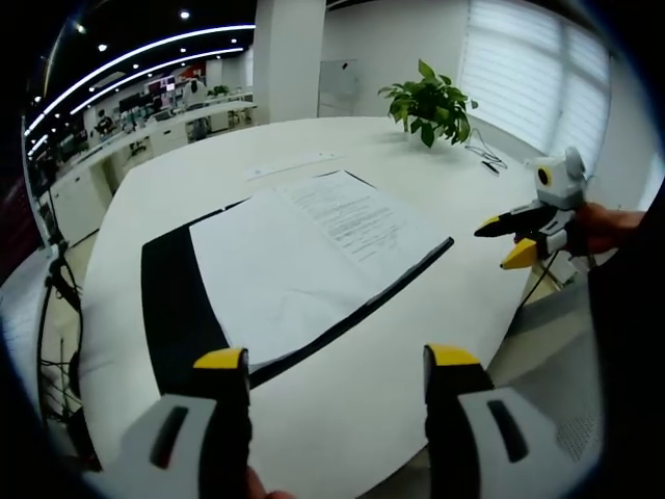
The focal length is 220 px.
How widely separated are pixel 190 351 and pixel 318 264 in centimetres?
19.9

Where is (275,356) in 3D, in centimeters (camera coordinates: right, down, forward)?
(-6.1, 10.9, 19.9)

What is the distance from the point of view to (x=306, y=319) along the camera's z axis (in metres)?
0.232

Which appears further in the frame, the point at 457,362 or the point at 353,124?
the point at 353,124

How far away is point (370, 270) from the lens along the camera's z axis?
0.284 m

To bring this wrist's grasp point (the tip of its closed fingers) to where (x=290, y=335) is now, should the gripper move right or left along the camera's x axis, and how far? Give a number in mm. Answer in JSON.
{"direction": "left", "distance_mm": 51}

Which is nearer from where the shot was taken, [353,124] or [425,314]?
[425,314]

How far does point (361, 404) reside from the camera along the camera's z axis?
0.172 meters

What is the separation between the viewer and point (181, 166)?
1.831 ft

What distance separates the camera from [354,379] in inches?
7.54

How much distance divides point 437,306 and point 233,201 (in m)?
0.412

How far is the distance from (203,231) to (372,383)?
346 millimetres

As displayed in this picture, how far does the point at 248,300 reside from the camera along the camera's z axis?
9.63 inches

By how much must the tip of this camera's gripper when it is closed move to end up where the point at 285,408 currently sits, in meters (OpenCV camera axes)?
(-0.051, 0.093, 0.049)

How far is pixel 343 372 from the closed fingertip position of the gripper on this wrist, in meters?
0.105

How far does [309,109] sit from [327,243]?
3.054 meters

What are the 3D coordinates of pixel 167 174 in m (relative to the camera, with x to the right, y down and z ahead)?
(-0.542, -0.244, 0.525)

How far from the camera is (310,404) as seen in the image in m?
0.170

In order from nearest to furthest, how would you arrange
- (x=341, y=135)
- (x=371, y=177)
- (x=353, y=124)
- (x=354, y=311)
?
(x=354, y=311) → (x=371, y=177) → (x=341, y=135) → (x=353, y=124)

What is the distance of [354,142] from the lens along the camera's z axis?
730 mm

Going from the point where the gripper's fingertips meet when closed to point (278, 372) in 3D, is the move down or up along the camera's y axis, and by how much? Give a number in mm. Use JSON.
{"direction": "down", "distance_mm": 66}

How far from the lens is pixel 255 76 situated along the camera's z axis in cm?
213.5

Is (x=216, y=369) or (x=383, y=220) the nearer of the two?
(x=216, y=369)

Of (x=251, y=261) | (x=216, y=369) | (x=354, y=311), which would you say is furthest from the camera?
(x=251, y=261)

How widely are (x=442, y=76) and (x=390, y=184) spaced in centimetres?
67.6

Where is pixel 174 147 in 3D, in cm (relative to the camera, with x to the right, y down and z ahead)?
(-158.2, -100.4, 154.0)

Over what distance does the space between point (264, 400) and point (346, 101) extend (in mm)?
3619
